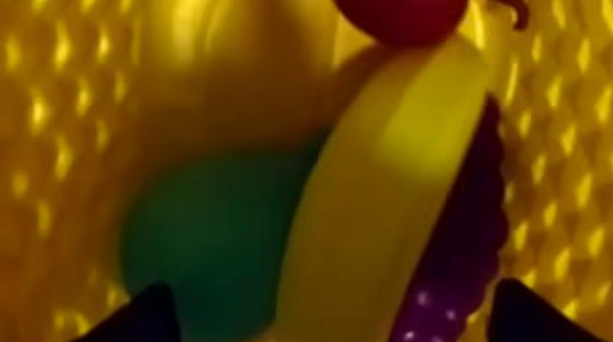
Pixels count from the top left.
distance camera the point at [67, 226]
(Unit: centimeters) 12 cm
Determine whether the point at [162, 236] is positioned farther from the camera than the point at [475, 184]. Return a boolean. False
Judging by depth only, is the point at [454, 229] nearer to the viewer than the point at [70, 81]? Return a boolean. False
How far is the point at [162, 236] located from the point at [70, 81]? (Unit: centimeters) 5 cm
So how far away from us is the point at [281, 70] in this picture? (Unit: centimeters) 18 cm
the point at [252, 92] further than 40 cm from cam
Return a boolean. False
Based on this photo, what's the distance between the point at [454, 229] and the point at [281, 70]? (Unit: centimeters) 8 cm
